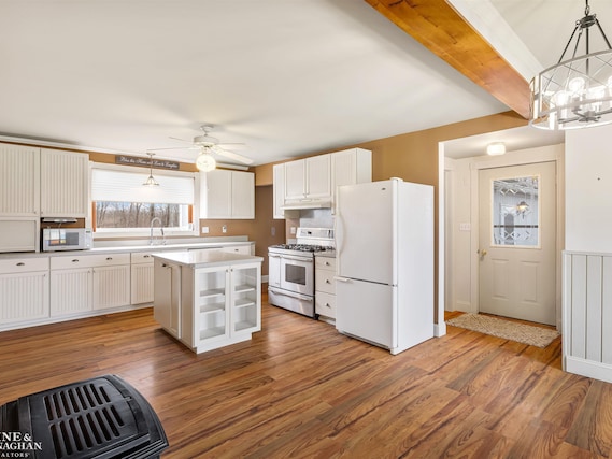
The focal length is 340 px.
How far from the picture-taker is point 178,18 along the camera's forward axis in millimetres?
1836

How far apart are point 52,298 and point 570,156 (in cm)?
572

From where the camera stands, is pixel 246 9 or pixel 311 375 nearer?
pixel 246 9

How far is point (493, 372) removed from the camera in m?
2.82

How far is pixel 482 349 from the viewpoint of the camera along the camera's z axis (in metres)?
3.31

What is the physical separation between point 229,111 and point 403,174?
2111mm

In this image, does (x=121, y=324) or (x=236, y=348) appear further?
(x=121, y=324)

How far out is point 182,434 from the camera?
2.09 metres

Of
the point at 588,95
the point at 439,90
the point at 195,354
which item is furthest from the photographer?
the point at 195,354

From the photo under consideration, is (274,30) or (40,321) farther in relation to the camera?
(40,321)

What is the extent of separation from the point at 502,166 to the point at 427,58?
281 centimetres

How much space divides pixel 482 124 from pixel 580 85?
217 centimetres

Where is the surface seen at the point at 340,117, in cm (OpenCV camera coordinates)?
(36, -115, 347)

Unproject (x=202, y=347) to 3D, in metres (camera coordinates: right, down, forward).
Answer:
(-0.99, 1.15, 3.32)

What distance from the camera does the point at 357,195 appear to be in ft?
11.8

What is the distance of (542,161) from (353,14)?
3.46m

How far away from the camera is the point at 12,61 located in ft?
7.70

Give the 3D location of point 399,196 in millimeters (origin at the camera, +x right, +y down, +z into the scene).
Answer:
(921, -327, 3275)

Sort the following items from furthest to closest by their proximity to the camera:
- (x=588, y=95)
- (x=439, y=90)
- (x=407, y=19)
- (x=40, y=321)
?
(x=40, y=321) → (x=439, y=90) → (x=407, y=19) → (x=588, y=95)

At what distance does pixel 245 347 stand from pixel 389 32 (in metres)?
2.99

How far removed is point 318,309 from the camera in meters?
4.34

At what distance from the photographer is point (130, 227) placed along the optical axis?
5423mm

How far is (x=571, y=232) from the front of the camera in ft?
9.10
